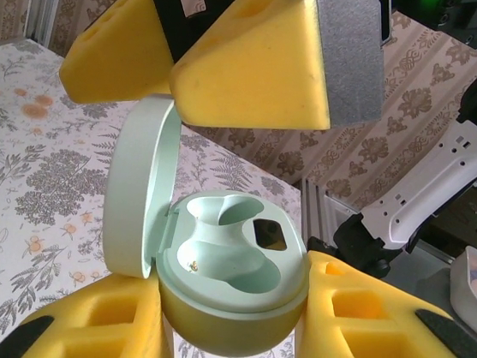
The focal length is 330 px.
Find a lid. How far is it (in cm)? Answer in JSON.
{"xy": [134, 196], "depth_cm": 7.1}
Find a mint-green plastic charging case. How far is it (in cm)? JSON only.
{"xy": [237, 286], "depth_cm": 8.0}
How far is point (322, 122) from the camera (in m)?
0.086
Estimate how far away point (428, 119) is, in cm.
72.2
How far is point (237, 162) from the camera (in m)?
0.750
